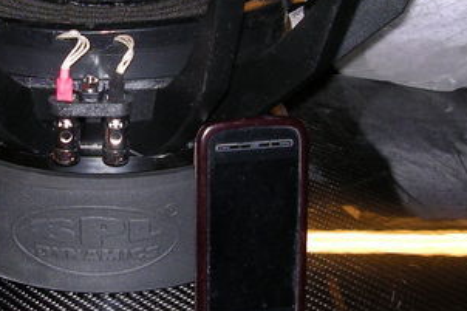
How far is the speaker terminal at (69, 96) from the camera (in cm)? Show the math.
Edge pixels: (75, 29), (68, 164)
Actual size ≈ 6.5 cm
Size in pixels = √((75 - 68)² + (164 - 29)²) = 135 px
Focal length ≈ 1080 px
Depth = focal length × actual size / size in pixels = 1080 × 6.5 / 135 = 52.0 cm
